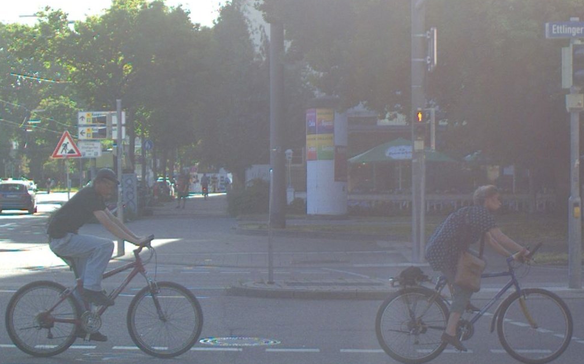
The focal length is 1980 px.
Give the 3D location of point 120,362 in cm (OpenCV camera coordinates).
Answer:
(-147, 154, 1695)

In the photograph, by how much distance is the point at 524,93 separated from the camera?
47.8 m

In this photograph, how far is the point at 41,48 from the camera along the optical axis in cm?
7881

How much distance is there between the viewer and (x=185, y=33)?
76.1 m

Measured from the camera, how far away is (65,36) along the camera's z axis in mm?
78225

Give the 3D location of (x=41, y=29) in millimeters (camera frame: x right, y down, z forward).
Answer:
(-9930, -6015, 78714)

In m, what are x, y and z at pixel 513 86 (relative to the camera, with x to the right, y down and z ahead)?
(5.24, -2.24, 47.06)

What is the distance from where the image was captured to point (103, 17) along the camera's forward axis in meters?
77.7

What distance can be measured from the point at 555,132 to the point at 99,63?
3171 centimetres

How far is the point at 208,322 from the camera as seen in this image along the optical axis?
21.1 metres

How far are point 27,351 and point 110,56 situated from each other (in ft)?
196

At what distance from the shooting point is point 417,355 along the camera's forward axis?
1708 centimetres

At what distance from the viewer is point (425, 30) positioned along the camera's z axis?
156 ft

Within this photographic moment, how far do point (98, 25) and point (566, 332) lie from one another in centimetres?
5888

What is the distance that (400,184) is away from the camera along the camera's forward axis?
77.4 meters
